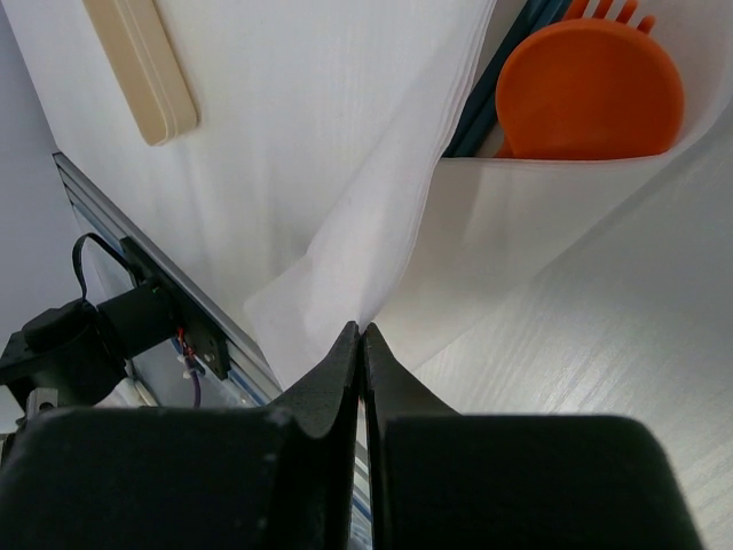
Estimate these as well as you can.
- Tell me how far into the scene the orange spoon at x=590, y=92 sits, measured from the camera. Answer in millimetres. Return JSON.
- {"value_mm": 104}
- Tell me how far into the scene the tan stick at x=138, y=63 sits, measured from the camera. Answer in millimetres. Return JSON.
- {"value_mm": 248}
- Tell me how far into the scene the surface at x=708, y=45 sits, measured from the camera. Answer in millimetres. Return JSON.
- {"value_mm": 96}
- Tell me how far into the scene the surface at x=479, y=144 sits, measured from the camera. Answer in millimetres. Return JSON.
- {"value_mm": 145}
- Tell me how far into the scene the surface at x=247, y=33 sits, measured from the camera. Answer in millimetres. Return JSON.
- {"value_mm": 205}
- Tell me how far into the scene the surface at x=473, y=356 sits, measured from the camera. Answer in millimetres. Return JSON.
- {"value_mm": 192}
